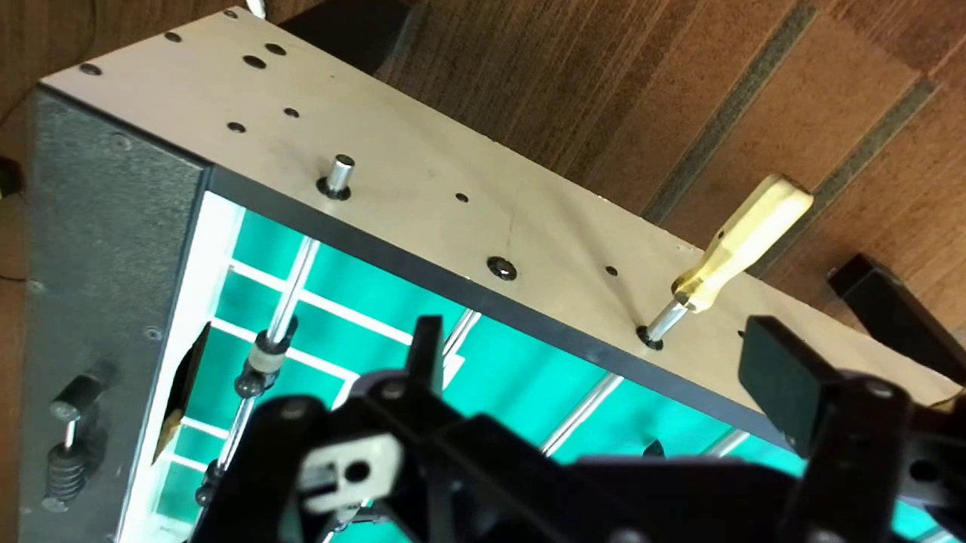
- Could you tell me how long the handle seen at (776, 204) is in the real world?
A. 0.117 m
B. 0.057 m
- A.
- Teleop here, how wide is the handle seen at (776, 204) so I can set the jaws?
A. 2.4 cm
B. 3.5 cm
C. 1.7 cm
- B.
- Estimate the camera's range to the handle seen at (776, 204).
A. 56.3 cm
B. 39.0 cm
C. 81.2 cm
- B.
